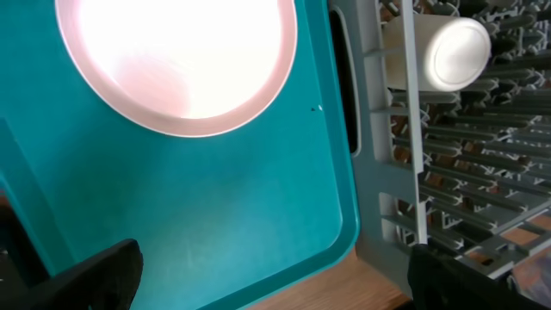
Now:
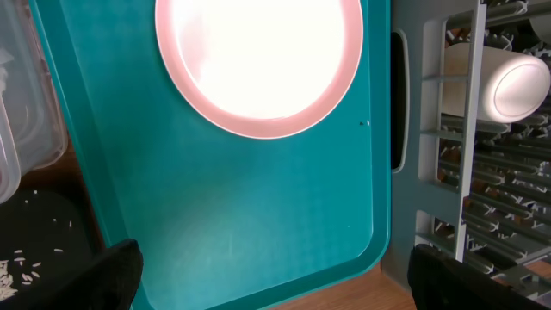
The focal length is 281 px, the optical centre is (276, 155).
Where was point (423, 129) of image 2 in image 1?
[372, 108]
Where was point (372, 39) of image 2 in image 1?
[311, 20]
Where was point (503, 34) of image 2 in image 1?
[448, 0]
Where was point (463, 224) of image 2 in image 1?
[422, 201]
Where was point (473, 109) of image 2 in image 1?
[413, 81]
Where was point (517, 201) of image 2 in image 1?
[488, 171]
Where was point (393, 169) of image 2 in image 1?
[351, 153]
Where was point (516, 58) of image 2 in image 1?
[451, 21]
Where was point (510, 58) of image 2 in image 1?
[445, 22]
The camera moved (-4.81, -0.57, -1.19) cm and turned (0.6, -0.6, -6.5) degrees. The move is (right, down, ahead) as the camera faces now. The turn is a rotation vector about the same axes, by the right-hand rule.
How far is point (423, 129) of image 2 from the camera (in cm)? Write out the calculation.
In image 1: (372, 108)
Lens distortion: small
Corrected for the turn = (372, 108) rotated by (-0.6, 0.6, 6.5) degrees = (380, 122)
Disparity in x = 380 - 423 = -43 px
Pixels from centre = 380 - 276 = 104 px
Depth = (focal length * move right - pixels from centre * move ahead) / disparity = (281 * (-4.81) - 104 * (-1.19)) / (-43) = (-1351.61 - (-123.76)) / (-43) = -1227.85 / (-43) = 28.6 cm
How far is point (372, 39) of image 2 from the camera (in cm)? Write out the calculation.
In image 1: (311, 20)
Lens distortion: small
Corrected for the turn = (311, 20) rotated by (-0.6, 0.6, 6.5) degrees = (329, 28)
Disparity in x = 329 - 372 = -43 px
Pixels from centre = 329 - 276 = 53 px
Depth = (focal length * move right - pixels from centre * move ahead) / disparity = (281 * (-4.81) - 53 * (-1.19)) / (-43) = (-1351.61 - (-63.07)) / (-43) = -1288.54 / (-43) = 30.0 cm
